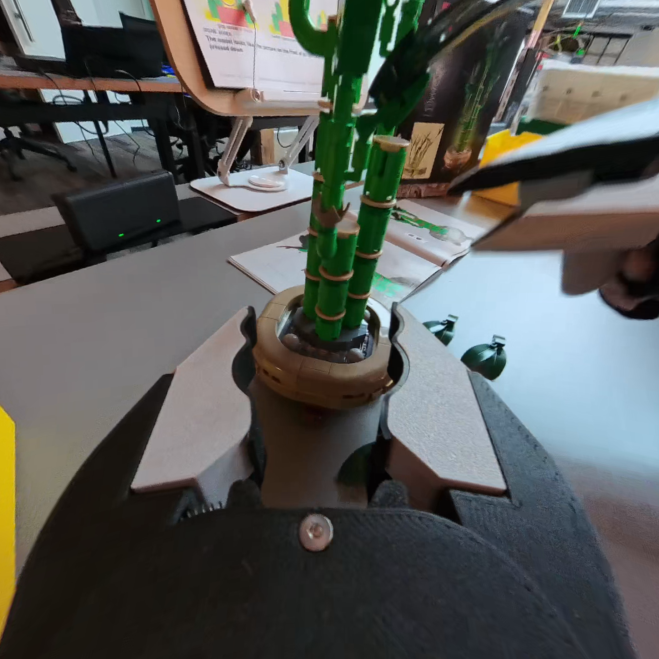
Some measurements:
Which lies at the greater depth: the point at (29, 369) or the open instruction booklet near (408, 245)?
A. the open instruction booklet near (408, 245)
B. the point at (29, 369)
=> A.
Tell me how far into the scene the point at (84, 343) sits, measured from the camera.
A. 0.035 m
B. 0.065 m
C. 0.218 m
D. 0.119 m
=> C.
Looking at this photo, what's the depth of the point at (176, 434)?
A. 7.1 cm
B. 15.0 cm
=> A.
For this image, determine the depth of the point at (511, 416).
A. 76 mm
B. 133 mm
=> A.
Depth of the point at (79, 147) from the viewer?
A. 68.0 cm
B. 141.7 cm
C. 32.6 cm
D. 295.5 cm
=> D.
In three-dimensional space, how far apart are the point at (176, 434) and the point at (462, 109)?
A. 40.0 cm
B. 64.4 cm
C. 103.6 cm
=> B.
